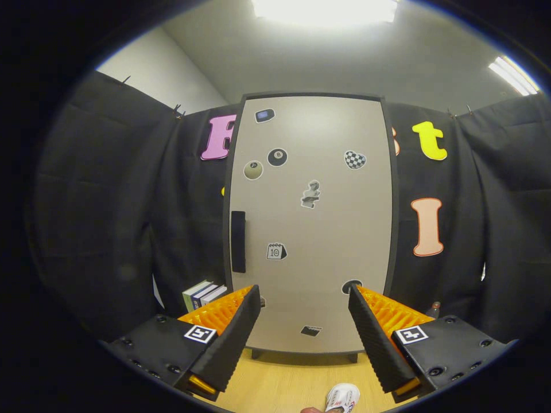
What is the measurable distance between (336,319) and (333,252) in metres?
0.19

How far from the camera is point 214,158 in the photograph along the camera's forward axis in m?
0.91

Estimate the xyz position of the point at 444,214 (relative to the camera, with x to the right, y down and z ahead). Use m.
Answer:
(0.815, 0.037, 0.644)

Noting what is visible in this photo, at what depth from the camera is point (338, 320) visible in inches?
13.19

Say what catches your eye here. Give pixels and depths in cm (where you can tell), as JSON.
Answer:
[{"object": "tall pale shoe cabinet", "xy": [311, 223], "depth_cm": 36.1}, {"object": "wooden floor", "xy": [288, 378]}, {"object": "dark vertical handle", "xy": [237, 240], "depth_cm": 36.6}, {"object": "white shoe", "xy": [342, 396]}]

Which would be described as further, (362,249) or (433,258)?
(433,258)

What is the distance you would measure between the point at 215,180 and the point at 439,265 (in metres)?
1.22

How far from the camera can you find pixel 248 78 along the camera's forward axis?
72.34 inches

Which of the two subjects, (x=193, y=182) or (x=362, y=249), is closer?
(x=362, y=249)

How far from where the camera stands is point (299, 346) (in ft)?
1.14

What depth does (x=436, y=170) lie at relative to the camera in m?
0.68

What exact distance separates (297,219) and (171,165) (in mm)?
961

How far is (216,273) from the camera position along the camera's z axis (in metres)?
0.83

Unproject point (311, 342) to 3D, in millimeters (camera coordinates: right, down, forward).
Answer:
(70, 385, 343)

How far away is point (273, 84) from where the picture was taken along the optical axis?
1780 mm

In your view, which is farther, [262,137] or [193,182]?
[193,182]

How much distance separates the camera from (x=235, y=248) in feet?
1.20

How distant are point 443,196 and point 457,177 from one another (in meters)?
0.15
